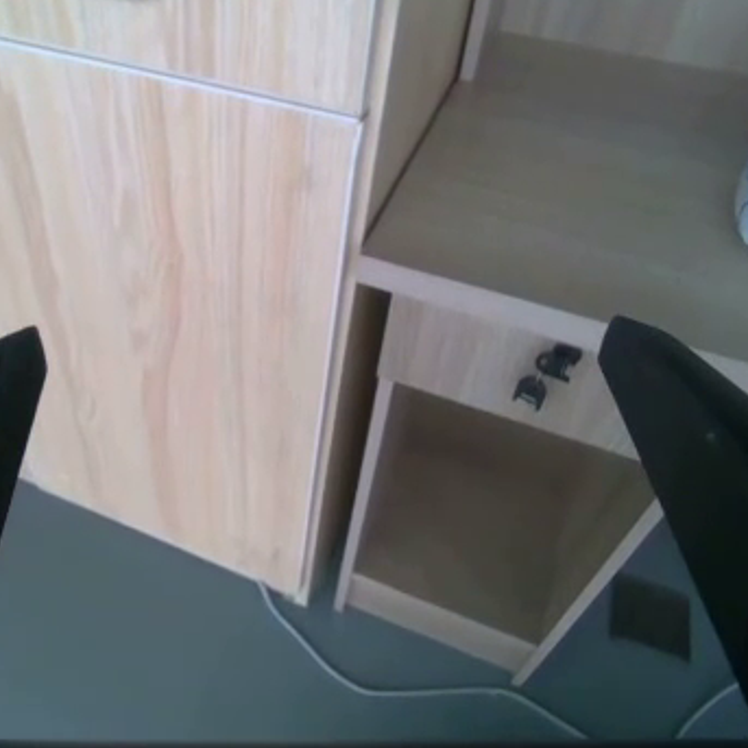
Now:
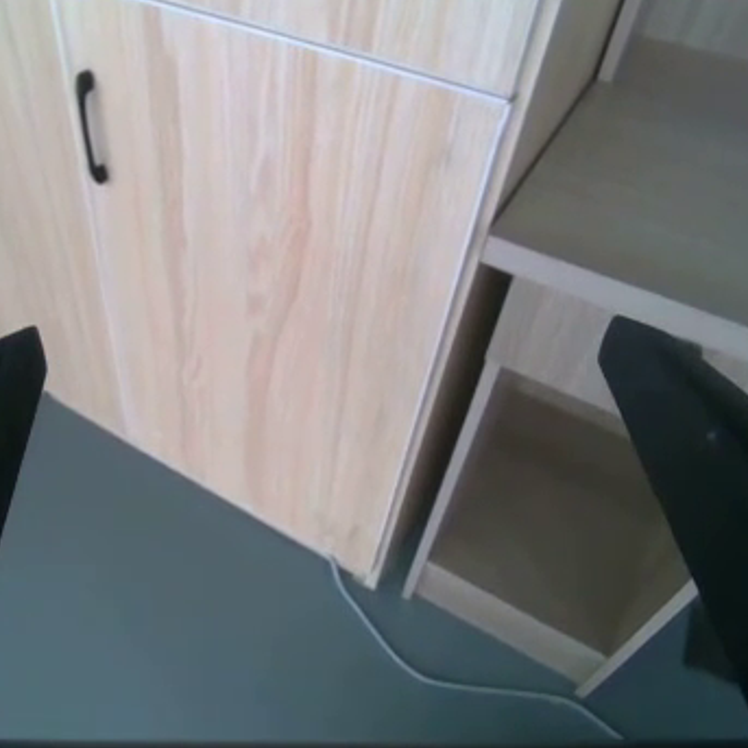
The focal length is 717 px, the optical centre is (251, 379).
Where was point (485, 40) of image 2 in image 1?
[327, 59]
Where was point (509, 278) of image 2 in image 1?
[387, 296]
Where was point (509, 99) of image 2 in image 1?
[360, 117]
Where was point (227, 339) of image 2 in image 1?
[118, 377]
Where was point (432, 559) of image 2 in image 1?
[358, 571]
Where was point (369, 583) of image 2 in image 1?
[300, 601]
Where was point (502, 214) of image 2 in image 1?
[373, 231]
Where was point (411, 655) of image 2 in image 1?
[348, 669]
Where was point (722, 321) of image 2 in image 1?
[596, 323]
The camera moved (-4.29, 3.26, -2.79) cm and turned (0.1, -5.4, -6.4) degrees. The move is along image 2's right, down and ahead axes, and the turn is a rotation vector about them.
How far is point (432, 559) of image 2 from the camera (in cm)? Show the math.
Match in image 1: (358, 571)
Lens distortion: small
Without the rotation = (358, 571) rotated by (-0.1, 5.4, 6.4) degrees = (405, 590)
Disparity in y = 590 − 559 = 31 px
Pixels from centre = 590 − 379 = 211 px
Depth = (focal length × move down − pixels from centre × move ahead) / disparity = (717 × 3.26 − 211 × (-2.79)) / 31 = (2337.42 − (-588.69)) / 31 = 2926.11 / 31 = 94.4 cm
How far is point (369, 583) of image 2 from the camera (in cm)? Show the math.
Match in image 1: (300, 601)
Lens distortion: small
Without the rotation = (300, 601) rotated by (-0.1, 5.4, 6.4) degrees = (343, 612)
Disparity in y = 612 − 583 = 29 px
Pixels from centre = 612 − 379 = 233 px
Depth = (focal length × move down − pixels from centre × move ahead) / disparity = (717 × 3.26 − 233 × (-2.79)) / 29 = (2337.42 − (-650.07)) / 29 = 2987.49 / 29 = 103.0 cm
